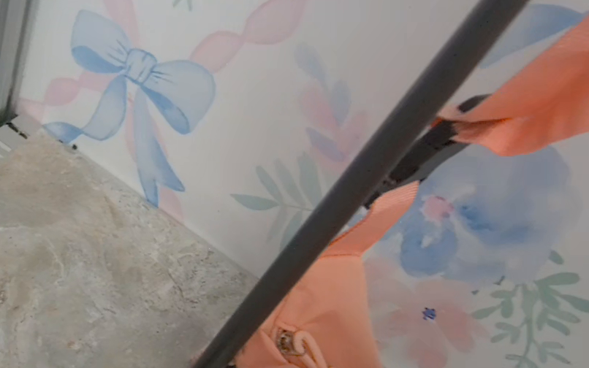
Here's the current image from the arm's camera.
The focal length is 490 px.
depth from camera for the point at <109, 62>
around 42.7 centimeters
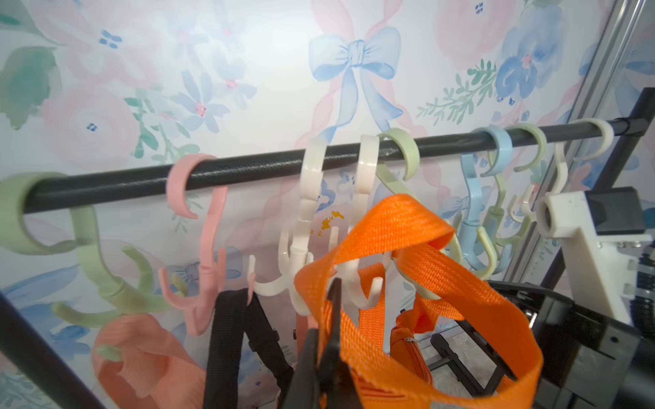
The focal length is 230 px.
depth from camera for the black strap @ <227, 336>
around 17.0 centimeters
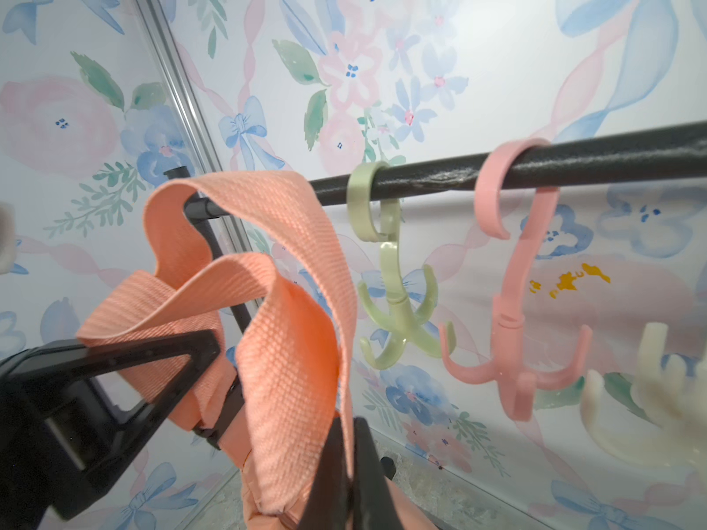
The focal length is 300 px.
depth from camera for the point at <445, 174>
around 14.1 centimeters
